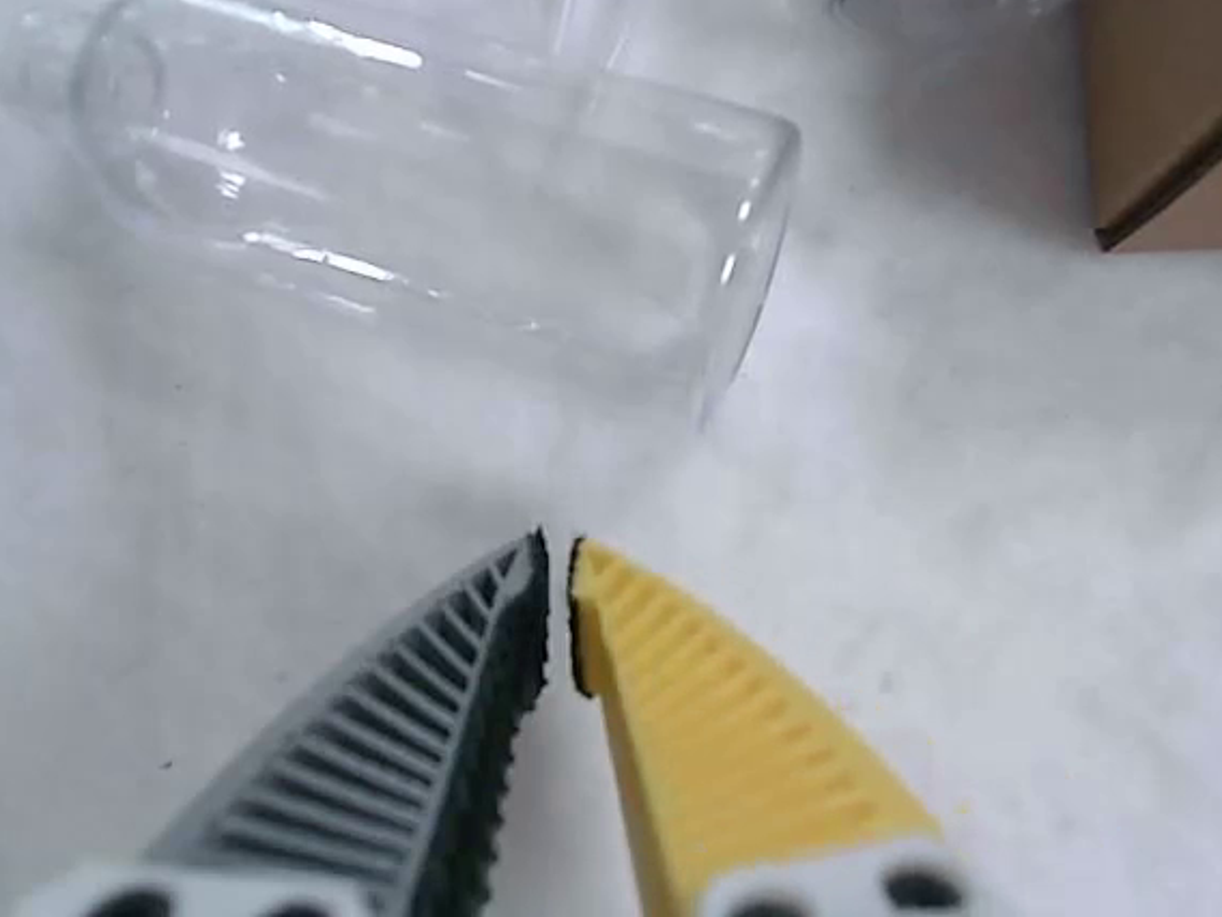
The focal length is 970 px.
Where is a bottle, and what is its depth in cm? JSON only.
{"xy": [405, 173], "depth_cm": 16.7}
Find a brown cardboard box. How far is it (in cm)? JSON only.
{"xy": [1169, 151], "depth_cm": 12.9}
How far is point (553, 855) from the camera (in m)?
0.151
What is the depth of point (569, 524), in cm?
15.7
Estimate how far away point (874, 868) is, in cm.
8.0
